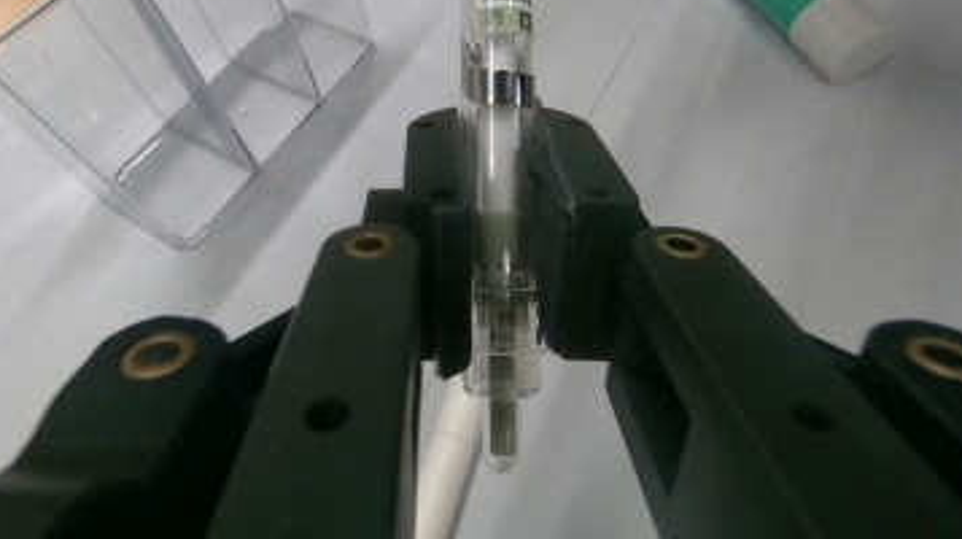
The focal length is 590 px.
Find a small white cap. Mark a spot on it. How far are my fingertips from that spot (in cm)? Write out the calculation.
Where the fingertips would meet: pixel (478, 190), depth ≈ 10.8 cm
Small white cap: pixel (839, 33), depth ≈ 21.6 cm
Forward = object depth − fingertip depth = 21.6 − 10.8 = 10.8 cm
Right of the fingertips ≈ 13.9 cm
Down from the fingertips ≈ -6.3 cm
Straight-line distance = √(forward² + right² + down²) = √(10.8² + 13.9² + (-6.3)²) = 18.7 cm
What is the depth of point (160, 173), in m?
0.195
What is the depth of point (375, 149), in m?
0.237
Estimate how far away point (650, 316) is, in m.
0.073
